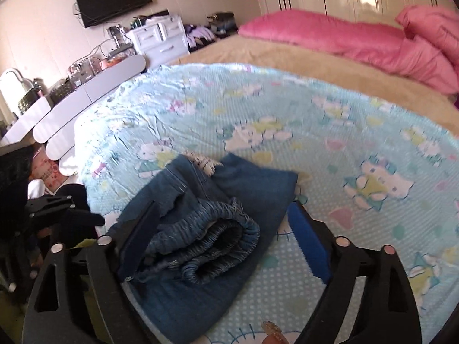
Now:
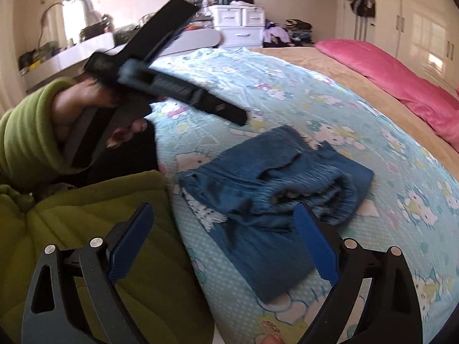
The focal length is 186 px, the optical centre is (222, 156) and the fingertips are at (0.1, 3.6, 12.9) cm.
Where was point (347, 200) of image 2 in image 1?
[249, 231]
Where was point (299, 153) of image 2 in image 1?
[181, 193]
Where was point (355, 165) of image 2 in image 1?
[267, 174]
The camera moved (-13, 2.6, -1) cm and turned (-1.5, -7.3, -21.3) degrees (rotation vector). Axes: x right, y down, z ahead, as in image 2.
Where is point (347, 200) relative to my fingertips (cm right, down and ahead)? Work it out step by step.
Same point in image 1: (249, 231)
Lens distortion: too large to triangulate
Depth ≈ 18.6 cm
Right of the camera ≈ 15.5 cm
Down from the camera ≈ 5.5 cm
From the fingertips = (right, down, depth) − fingertips = (15.5, 5.5, 18.6) − (0.1, 3.6, 12.9) = (15.4, 1.9, 5.7) cm
Would the fingertips close on that exact spot? no
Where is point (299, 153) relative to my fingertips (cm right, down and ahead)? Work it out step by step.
Same point in image 1: (181, 193)
Lens distortion: small
Corrected for the turn = (181, 193) rotated by (1.5, 7.3, 21.3) degrees = (196, 175)
Disparity in x = 196 − 299 = -103 px
Pixels from centre = 196 − 222 = -26 px
Depth = (focal length × move right − pixels from centre × move ahead) ÷ disparity = (186 × (-13) − (-26) × (-1)) ÷ (-103) = (-2418 − 26) ÷ (-103) = -2444 ÷ (-103) = 23.7 cm
Right of the camera ≈ 10.5 cm
Down from the camera ≈ -0.3 cm
From the fingertips = (right, down, depth) − fingertips = (10.5, -0.3, 23.7) − (0.1, 3.6, 12.9) = (10.4, -3.9, 10.8) cm
Would the fingertips close on that exact spot? no
